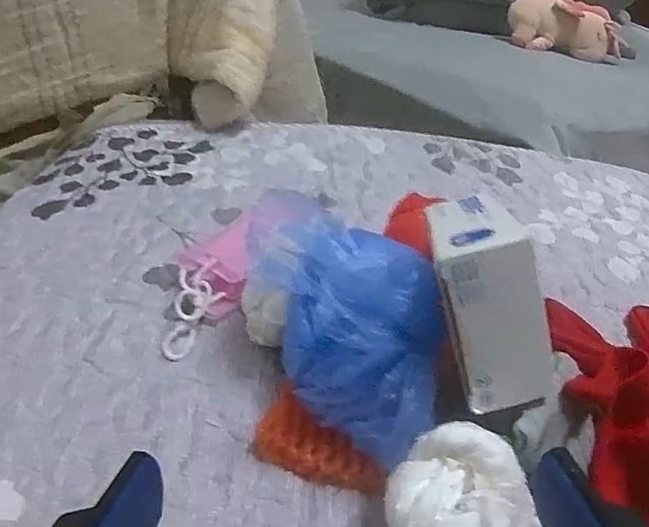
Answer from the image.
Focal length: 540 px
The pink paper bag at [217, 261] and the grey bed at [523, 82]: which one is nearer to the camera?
The pink paper bag.
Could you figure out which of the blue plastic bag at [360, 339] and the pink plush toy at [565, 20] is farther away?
The pink plush toy.
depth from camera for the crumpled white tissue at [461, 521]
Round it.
0.14 metres.
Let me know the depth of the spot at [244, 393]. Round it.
0.23 metres.
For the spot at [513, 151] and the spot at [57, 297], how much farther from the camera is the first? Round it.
0.18 metres.
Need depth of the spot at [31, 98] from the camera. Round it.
0.45 metres.
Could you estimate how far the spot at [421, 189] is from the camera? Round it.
0.40 metres.
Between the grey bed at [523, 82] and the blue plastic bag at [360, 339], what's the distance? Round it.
0.81 metres.
